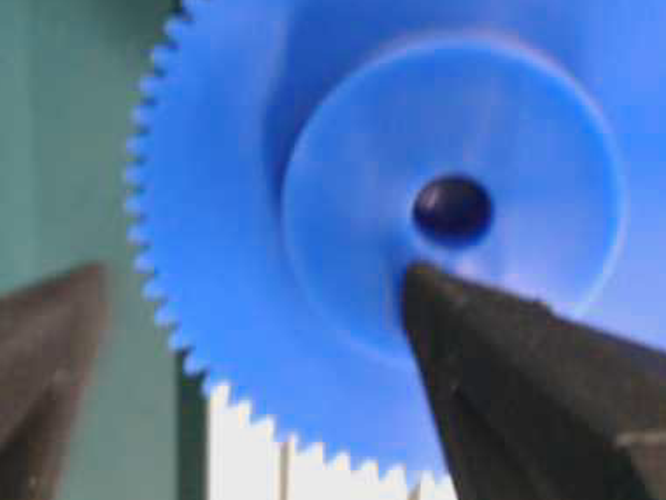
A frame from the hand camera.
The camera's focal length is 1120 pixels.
Compute the depth of point (x=51, y=42) in camera coordinates. Give it in millimetres. Number only.
250
When you look at this picture and think about how far things are from the camera, which would you say is nearer, point (x=16, y=418) or point (x=418, y=288)?
point (x=16, y=418)
Who's closer to the camera, point (x=393, y=302) or point (x=486, y=330)?
point (x=486, y=330)
